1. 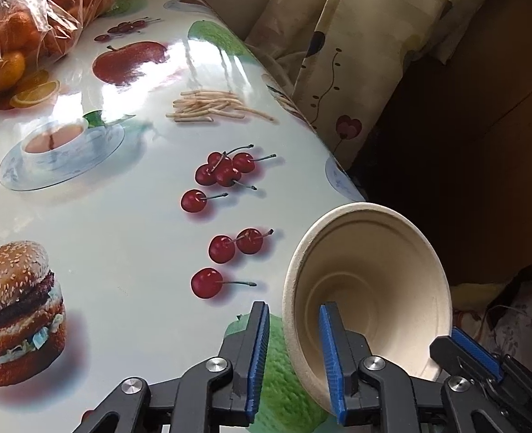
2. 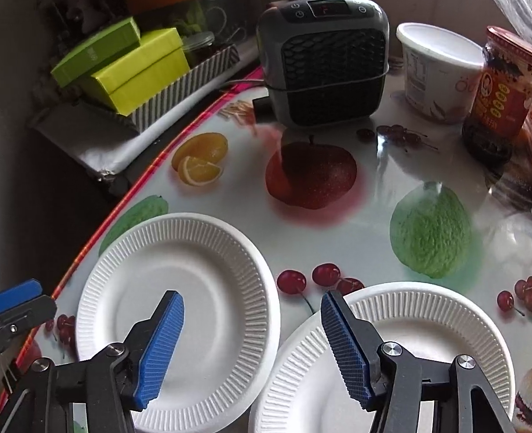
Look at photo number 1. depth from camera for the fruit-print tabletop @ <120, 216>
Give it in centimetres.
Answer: 16.4 centimetres.
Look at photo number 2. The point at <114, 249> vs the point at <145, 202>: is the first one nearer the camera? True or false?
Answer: true
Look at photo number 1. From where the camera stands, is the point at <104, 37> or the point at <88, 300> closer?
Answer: The point at <88, 300> is closest.
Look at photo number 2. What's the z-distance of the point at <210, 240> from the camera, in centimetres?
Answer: I'd say 19.9 centimetres.
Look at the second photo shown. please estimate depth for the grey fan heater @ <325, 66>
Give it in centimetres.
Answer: The camera is 19.7 centimetres from the grey fan heater @ <325, 66>.
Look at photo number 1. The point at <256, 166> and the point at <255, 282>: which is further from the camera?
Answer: I think the point at <256, 166>.
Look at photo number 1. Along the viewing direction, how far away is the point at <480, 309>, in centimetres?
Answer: Around 68.9 centimetres.
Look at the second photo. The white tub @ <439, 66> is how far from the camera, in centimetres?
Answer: Looks like 19.5 centimetres.
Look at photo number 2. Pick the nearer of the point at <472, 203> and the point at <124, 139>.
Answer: That would be the point at <472, 203>.
